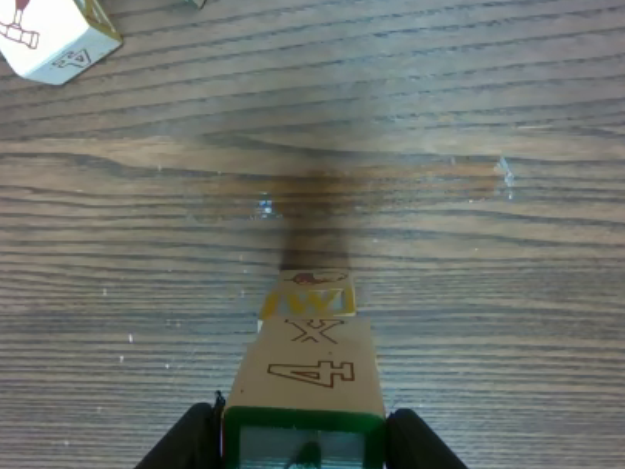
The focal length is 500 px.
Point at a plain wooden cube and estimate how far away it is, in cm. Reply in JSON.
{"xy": [312, 292], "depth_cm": 17.3}
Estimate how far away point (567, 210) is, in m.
0.20
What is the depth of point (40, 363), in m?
0.22
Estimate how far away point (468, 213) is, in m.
0.20
